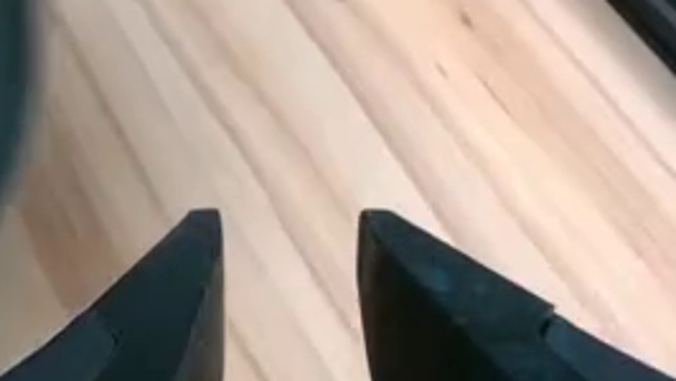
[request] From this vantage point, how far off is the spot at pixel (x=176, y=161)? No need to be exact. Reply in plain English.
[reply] Estimated at 33 cm.
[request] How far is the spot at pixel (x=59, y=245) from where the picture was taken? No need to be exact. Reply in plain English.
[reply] The spot at pixel (x=59, y=245) sits about 31 cm away.
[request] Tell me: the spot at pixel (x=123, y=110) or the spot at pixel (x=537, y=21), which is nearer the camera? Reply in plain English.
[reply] The nearer one is the spot at pixel (x=123, y=110).
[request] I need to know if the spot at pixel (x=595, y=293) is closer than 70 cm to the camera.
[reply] Yes
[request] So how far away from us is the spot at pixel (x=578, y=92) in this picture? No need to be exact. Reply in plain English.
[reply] Maybe 37 cm.
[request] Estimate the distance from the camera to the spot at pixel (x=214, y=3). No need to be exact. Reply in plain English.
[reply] I'd estimate 36 cm.
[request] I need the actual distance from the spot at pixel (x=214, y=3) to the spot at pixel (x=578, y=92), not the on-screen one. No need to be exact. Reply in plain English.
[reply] It comes to 16 cm.
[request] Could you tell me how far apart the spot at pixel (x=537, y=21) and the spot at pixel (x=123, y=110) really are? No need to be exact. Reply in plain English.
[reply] Looks like 19 cm.
